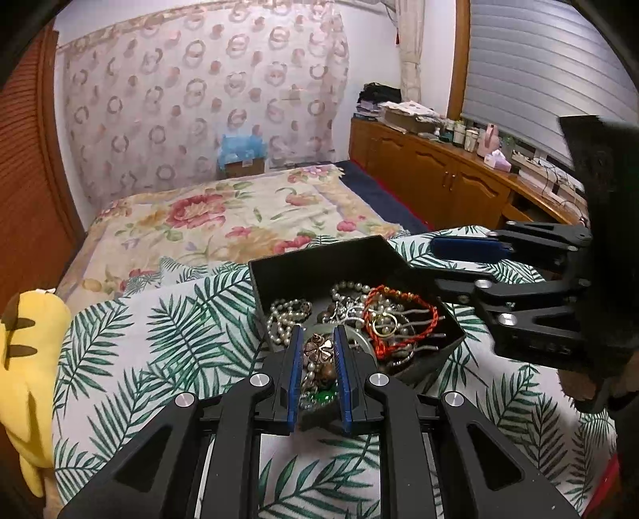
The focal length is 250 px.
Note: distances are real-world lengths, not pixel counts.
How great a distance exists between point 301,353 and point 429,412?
0.190 ft

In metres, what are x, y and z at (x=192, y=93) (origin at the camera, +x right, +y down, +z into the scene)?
(-0.915, -1.289, 1.250)

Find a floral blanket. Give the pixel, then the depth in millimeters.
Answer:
(224, 223), 864 millimeters

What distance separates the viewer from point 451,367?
0.188 metres

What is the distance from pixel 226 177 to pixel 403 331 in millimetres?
1781

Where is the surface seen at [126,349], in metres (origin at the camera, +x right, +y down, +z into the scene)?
(-0.188, 0.076, 0.176)

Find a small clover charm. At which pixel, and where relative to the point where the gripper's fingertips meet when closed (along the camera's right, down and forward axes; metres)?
(319,353), offset (0.001, 0.027, 0.049)

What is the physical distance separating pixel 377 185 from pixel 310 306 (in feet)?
3.559

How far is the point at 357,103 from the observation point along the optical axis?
1.806m

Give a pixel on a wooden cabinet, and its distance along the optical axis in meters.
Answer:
(439, 175), 1.297 meters

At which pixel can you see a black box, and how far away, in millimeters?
(319, 263), 220 millimeters

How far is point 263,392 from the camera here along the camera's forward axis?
0.241 ft

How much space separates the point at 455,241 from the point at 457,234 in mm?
233

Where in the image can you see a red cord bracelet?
(403, 319)

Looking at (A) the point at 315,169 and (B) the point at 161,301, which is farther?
(A) the point at 315,169

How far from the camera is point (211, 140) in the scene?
1.566 m

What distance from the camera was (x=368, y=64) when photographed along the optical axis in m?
1.543

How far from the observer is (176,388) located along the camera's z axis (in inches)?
6.31

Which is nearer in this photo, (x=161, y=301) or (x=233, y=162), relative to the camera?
(x=161, y=301)

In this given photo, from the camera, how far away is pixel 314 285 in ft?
0.763

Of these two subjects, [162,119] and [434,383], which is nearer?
[434,383]

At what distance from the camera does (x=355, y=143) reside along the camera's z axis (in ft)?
6.491
